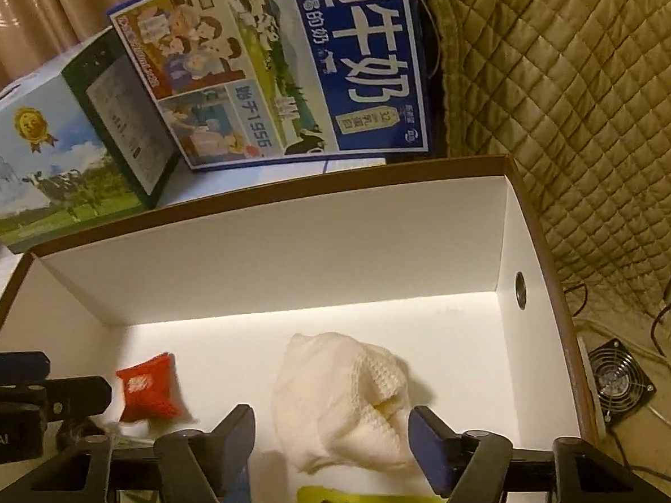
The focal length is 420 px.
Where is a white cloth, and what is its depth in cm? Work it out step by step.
Pixel: (340, 392)
Opposite edges: (338, 334), (342, 463)
Apparent size = √((342 − 338)² + (463 − 334)²) = 129 px
True size ≈ 7.3 cm
Distance = focal length × true size / apparent size = 420 × 7.3 / 129 = 23.8 cm
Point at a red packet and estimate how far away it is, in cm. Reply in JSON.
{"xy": [145, 382], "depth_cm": 28.3}
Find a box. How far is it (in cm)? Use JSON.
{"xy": [73, 147], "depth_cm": 35.0}
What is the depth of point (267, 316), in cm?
31.8
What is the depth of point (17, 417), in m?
0.114
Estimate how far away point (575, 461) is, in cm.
7.4
